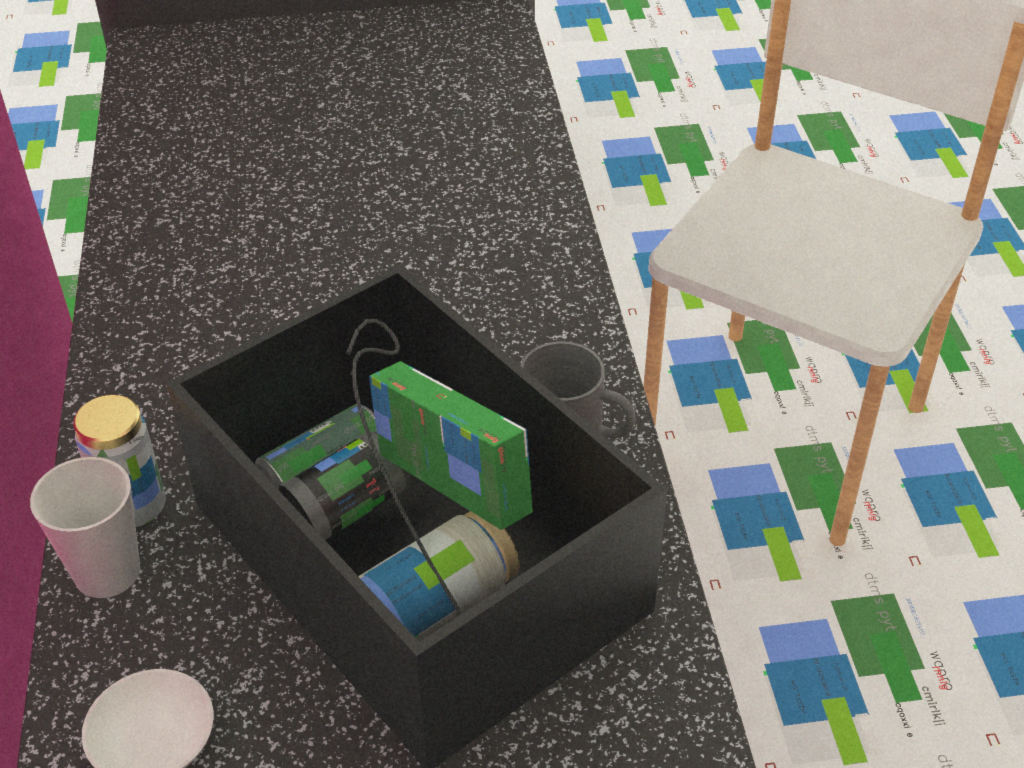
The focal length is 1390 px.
Estimate how far from the lens the bottle at pixel column 343, row 486 is. 1.28 meters
Taking depth into account, what's the distance between the point at column 493, row 679 and the box at pixel column 452, row 444? 0.20 meters
Where along the depth axis is the jar at pixel column 458, row 562, counting from the camera? 1.23 meters
Which is at a greater distance from the camera, the point at column 737, row 206 or the box at pixel column 452, row 444? the point at column 737, row 206
How far does the point at column 126, row 492 lie from the point of view of this shot? 1.24 meters
How far off is the point at column 718, row 595 from whoever took this picture? 2.35 meters
